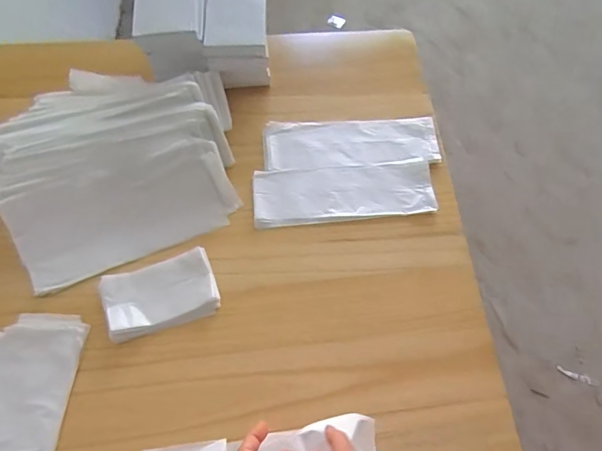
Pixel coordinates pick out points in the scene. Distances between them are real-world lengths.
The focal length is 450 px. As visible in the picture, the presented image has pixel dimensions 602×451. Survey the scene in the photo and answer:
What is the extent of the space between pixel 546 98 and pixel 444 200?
3.012ft

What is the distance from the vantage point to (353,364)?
0.513 metres

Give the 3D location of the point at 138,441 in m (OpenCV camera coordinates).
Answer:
(-0.175, 0.234, 0.477)

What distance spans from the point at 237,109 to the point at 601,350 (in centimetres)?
90.6

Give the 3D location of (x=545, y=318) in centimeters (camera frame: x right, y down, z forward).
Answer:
(58.0, 22.1, 101.0)

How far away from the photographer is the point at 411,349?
506mm

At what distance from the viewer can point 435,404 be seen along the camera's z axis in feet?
1.544

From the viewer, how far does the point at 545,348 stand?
98.4cm

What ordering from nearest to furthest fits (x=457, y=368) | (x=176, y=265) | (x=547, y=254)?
1. (x=457, y=368)
2. (x=176, y=265)
3. (x=547, y=254)

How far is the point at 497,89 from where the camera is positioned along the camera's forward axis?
132.8 cm

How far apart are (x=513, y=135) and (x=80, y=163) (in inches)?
44.49

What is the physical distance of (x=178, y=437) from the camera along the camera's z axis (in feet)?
1.577

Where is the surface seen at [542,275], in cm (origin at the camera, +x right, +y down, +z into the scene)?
(59.0, 12.2, 104.7)

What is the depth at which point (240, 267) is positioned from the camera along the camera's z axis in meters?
0.571

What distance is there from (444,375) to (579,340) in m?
0.669

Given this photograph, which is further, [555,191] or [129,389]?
[555,191]

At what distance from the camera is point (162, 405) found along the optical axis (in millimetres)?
493

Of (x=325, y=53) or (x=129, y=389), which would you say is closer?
(x=129, y=389)

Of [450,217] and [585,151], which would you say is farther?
[585,151]

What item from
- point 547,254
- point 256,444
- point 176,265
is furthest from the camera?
point 547,254

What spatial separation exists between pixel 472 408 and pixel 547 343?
2.144 ft

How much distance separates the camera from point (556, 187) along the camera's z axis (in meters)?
1.160

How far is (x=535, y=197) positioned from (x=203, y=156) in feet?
3.015
